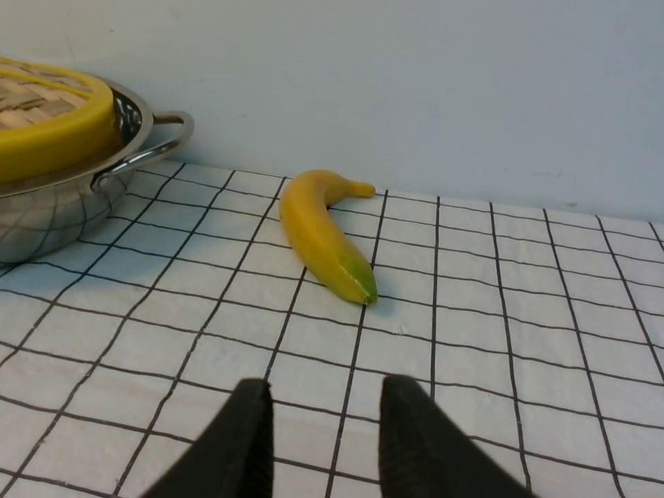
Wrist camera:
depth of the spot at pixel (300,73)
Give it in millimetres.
It's 555 mm away.
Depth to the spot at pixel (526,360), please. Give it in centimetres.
Maybe 41 cm.
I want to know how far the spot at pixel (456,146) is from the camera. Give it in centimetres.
That's 58 cm.
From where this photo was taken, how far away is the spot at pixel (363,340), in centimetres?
Around 41 cm.
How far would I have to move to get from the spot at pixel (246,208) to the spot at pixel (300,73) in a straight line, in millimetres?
Looks like 128 mm.
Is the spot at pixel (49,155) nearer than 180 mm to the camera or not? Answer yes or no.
no
